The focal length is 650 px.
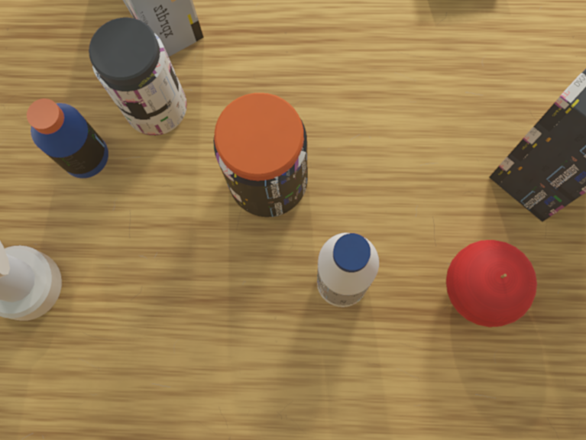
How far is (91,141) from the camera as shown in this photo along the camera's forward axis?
2.165ft

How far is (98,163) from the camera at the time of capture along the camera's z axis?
0.697 metres

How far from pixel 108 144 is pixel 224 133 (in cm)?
20.6

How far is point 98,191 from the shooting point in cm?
70.6

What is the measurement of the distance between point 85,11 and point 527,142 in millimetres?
513

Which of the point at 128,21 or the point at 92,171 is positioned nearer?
the point at 128,21

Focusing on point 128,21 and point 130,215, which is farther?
point 130,215

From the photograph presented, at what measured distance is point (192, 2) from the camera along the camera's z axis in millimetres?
676

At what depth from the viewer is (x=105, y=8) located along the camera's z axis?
2.490 feet

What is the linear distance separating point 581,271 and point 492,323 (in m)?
0.133

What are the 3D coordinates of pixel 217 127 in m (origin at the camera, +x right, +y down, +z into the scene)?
(-0.066, -0.081, 0.572)

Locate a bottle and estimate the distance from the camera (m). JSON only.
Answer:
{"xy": [67, 138], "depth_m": 0.625}

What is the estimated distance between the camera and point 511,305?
59.6 cm

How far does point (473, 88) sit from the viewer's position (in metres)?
0.723

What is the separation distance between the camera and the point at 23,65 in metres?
0.744

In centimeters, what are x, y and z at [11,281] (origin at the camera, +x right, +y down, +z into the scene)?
(-26.0, 5.7, 60.2)

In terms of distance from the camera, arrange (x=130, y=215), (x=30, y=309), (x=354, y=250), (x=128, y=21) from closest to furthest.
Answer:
1. (x=354, y=250)
2. (x=128, y=21)
3. (x=30, y=309)
4. (x=130, y=215)

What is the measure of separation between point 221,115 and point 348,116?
0.192 m

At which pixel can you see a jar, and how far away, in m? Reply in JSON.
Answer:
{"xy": [262, 153], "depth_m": 0.565}
